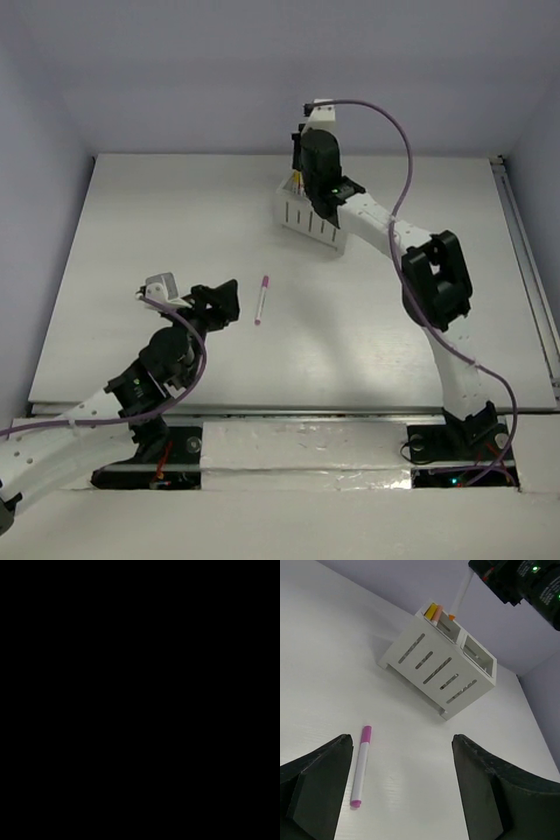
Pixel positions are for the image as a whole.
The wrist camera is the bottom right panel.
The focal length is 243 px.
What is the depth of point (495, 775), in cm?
8.1
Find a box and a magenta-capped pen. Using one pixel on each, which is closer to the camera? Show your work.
Box: at (428, 668), depth ≈ 44.9 cm
Magenta-capped pen: at (360, 765), depth ≈ 33.9 cm
Depths: 33.9 < 44.9
Answer: magenta-capped pen
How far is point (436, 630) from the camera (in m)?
0.408
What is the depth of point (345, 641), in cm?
45.6
